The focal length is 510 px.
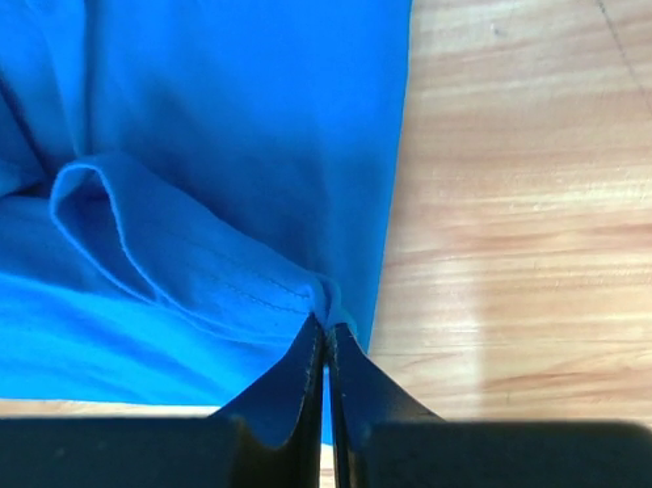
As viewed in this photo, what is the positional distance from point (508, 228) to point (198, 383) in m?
0.163

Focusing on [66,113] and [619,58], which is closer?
[619,58]

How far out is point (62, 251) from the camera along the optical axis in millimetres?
195

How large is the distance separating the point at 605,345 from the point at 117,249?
0.702 feet

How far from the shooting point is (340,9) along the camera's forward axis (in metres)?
0.143

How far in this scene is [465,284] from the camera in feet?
0.698

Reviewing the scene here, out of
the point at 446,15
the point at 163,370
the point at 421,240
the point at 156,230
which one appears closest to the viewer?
the point at 446,15

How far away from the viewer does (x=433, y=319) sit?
22.9 centimetres

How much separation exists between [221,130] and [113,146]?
39 mm

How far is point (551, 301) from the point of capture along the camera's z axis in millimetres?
215

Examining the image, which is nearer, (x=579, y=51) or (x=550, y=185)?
(x=579, y=51)

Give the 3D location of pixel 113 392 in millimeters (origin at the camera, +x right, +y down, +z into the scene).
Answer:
(-117, 82, 277)

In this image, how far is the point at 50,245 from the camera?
0.194 m

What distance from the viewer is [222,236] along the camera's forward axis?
176 mm

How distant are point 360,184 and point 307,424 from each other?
0.116 metres

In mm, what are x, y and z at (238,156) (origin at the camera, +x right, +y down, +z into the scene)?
(-30, -30, 177)

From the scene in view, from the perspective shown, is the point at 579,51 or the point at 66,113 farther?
the point at 66,113

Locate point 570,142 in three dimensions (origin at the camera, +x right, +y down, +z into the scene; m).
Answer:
(0.080, -0.033, 0.166)

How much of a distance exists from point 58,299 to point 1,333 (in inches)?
1.94

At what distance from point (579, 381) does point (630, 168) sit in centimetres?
12.5

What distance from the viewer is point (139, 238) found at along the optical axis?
0.166 meters

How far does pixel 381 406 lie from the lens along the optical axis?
8.2cm

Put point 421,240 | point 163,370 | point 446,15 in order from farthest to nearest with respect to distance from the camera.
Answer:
point 163,370, point 421,240, point 446,15
